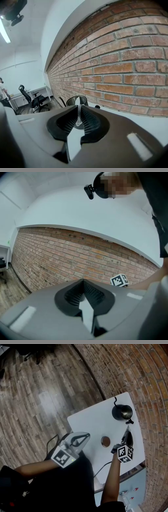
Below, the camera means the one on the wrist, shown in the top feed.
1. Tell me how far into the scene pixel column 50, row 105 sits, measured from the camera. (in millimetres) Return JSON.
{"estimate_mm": 1635}
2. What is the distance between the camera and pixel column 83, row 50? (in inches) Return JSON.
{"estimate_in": 13.2}
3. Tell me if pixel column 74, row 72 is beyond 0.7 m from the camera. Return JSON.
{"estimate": false}
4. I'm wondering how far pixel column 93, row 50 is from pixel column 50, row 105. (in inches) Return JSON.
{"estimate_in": 87.5}
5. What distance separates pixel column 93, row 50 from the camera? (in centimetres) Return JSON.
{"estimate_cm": 28.2}
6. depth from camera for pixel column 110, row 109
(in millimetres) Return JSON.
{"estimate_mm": 305}
